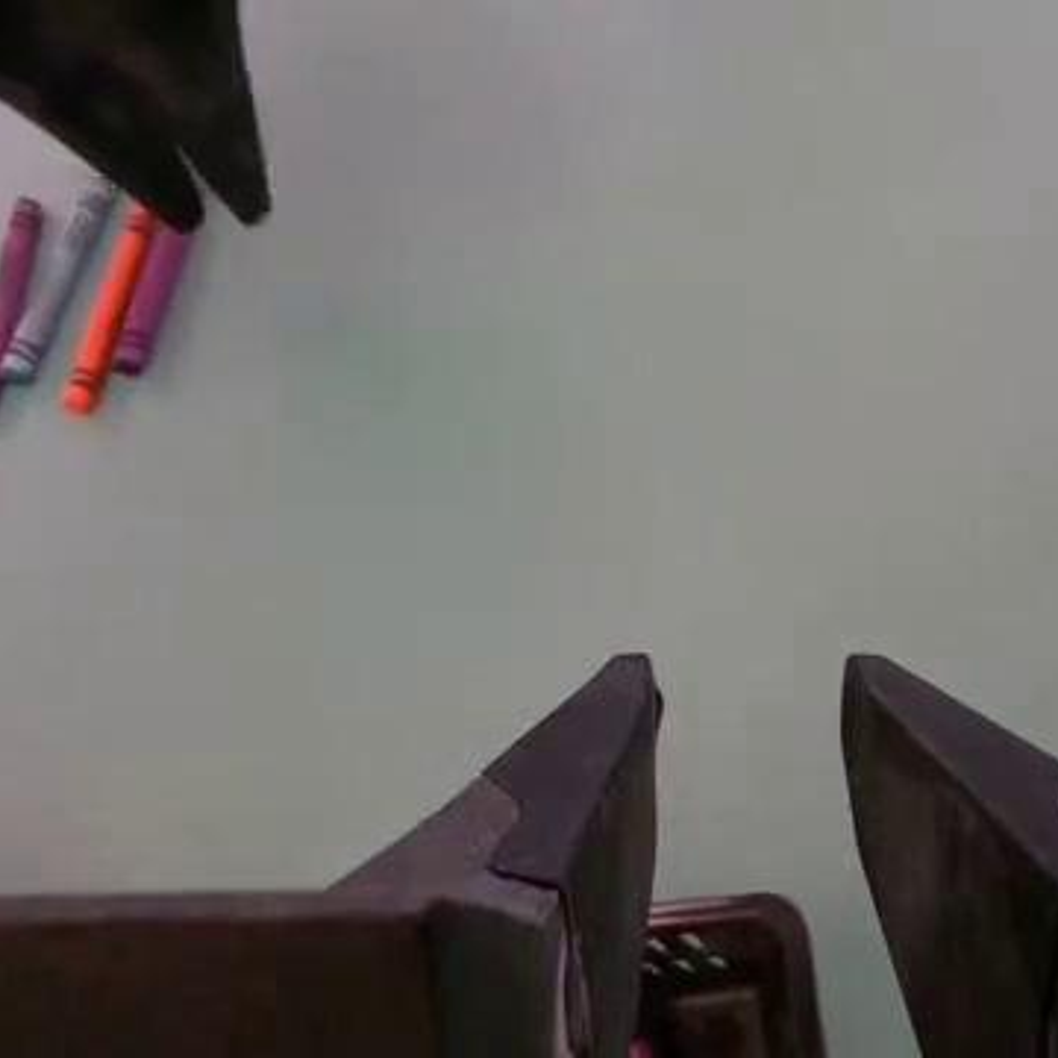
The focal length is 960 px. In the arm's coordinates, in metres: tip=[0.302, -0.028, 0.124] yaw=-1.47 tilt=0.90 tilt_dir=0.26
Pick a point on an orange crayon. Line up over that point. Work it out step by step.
Orange crayon: at (101, 333)
Spot straight below the gripper: (810, 888)
Gap right in the image ≈ -0.211 m
Gap up in the image ≈ 0.171 m
Image right, in the arm's axes = (cos(yaw), sin(yaw)) = (cos(-1.47), sin(-1.47)) = (0.101, -0.995)
Image up, in the arm's axes = (-sin(yaw), cos(yaw)) = (0.995, 0.101)
Move = gap right × image right + gap up × image up = -0.211 × (0.101, -0.995) + 0.171 × (0.995, 0.101) = (0.149, 0.227) m
New position = tip + move = (0.302, -0.028) + (0.149, 0.227) = (0.451, 0.199) m
Distance to move = √(0.149² + 0.227²) = 0.272 m
Lined up before the move (within 0.02 m)? 0.272 ≥ 0.02, so no
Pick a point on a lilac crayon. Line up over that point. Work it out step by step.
Lilac crayon: at (27, 216)
Spot straight below the gripper: (810, 888)
Gap right in the image ≈ -0.256 m
Gap up in the image ≈ 0.230 m
Image right, in the arm's axes = (cos(yaw), sin(yaw)) = (cos(-1.47), sin(-1.47)) = (0.101, -0.995)
Image up, in the arm's axes = (-sin(yaw), cos(yaw)) = (0.995, 0.101)
Move = gap right × image right + gap up × image up = -0.256 × (0.101, -0.995) + 0.230 × (0.995, 0.101) = (0.203, 0.278) m
New position = tip + move = (0.302, -0.028) + (0.203, 0.278) = (0.505, 0.250) m
Distance to move = √(0.203² + 0.278²) = 0.344 m
Lined up before the move (within 0.02 m)? 0.344 ≥ 0.02, so no
